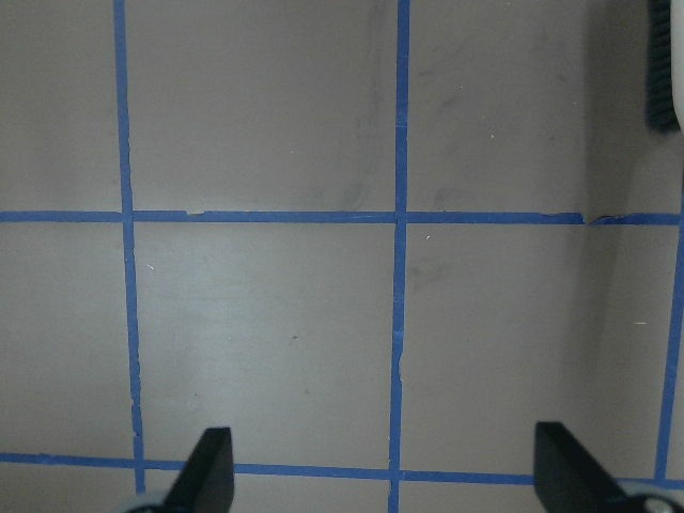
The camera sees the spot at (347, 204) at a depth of 16.9 in.
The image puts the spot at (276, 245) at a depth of 17.3 in.
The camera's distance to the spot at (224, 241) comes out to 17.4 in.
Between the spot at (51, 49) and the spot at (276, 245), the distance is 10.2 in.
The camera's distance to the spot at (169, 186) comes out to 17.2 in.
